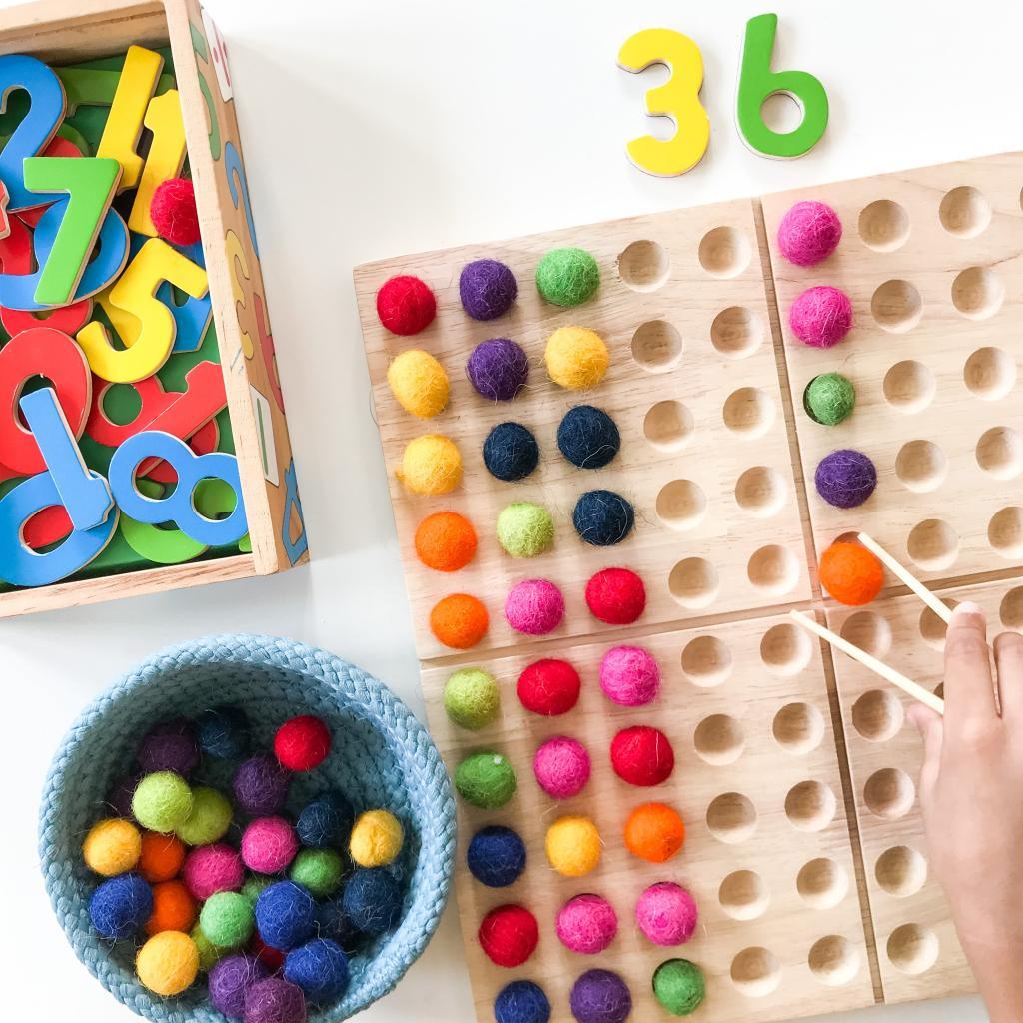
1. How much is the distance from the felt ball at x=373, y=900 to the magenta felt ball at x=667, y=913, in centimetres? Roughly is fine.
about 9 centimetres
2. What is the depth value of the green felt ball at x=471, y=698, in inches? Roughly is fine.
about 18 inches
